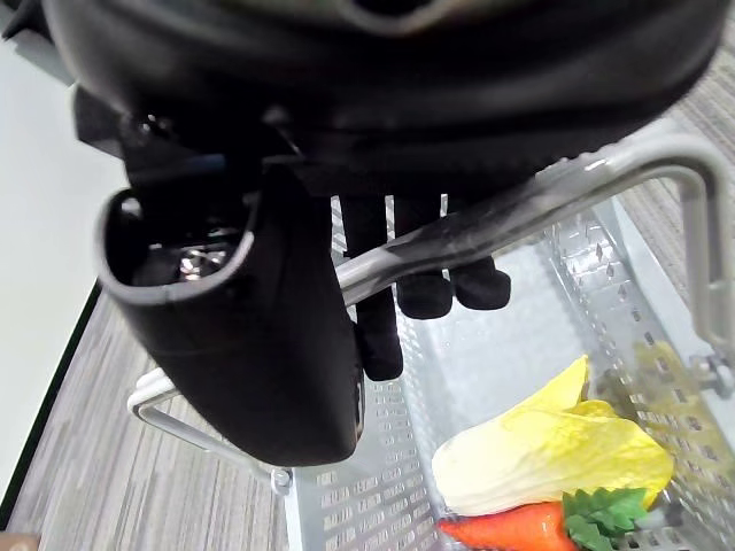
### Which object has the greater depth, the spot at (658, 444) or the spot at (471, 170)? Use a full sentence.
Of the two, the spot at (658, 444) and the spot at (471, 170), the farther is the spot at (658, 444).

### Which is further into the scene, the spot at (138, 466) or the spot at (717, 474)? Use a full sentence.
Of the spot at (138, 466) and the spot at (717, 474), the camera is farther from the spot at (138, 466).

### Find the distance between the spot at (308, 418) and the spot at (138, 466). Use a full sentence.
The actual distance between the spot at (308, 418) and the spot at (138, 466) is close to 1.292 metres.

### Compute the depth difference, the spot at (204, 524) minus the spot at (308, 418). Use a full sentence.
The distance from the camera to the spot at (204, 524) exceeds that to the spot at (308, 418) by 0.735 metres.

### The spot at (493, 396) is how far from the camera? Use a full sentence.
The spot at (493, 396) lies at roughly 0.364 metres from the camera.

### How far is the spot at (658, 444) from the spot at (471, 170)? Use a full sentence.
Measured point to point, the spot at (658, 444) and the spot at (471, 170) are 0.294 metres apart.

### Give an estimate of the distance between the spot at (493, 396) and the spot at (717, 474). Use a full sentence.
From the spot at (493, 396) to the spot at (717, 474) it is 0.196 metres.

